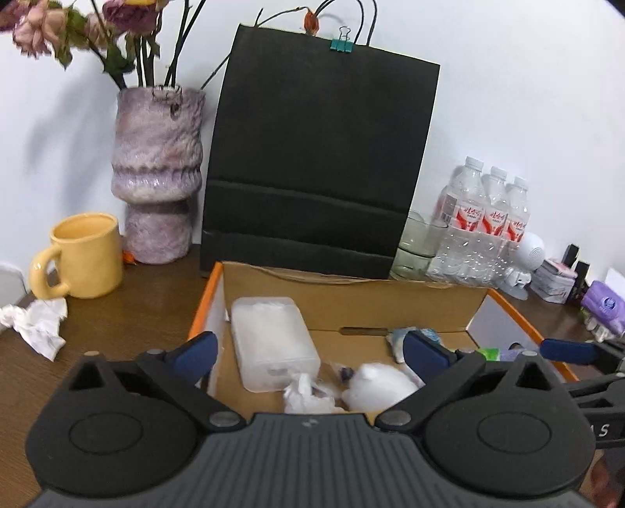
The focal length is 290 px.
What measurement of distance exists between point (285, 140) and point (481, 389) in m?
0.314

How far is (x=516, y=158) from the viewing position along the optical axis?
0.443 m

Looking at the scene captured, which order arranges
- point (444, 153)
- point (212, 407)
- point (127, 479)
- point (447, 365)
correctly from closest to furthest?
point (127, 479), point (212, 407), point (447, 365), point (444, 153)

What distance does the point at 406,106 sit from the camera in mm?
299

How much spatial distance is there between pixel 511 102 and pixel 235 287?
57.0cm

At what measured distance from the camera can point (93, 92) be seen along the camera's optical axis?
0.341 m

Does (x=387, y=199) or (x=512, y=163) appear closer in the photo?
(x=387, y=199)

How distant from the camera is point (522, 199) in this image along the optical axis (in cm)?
44.0

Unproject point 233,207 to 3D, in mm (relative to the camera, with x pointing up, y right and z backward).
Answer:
(68, -95, -342)

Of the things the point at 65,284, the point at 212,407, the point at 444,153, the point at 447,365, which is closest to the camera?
the point at 212,407

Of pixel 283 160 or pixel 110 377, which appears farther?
pixel 283 160

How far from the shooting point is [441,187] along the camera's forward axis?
18.49 inches

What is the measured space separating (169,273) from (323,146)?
0.259 meters

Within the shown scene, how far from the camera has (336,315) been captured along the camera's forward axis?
1.021ft

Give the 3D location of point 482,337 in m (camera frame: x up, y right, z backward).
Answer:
(-0.097, 0.221, -0.323)

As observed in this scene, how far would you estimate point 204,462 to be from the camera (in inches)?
1.71

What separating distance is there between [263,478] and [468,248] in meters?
0.516

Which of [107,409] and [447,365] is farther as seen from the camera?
[447,365]

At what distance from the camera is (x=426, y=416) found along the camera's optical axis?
0.194 ft

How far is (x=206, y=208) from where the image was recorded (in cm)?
33.8

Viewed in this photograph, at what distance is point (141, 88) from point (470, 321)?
0.509 meters

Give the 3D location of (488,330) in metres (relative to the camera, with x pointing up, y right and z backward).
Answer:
(-0.085, 0.225, -0.316)

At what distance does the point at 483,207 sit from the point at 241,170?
39.3 centimetres
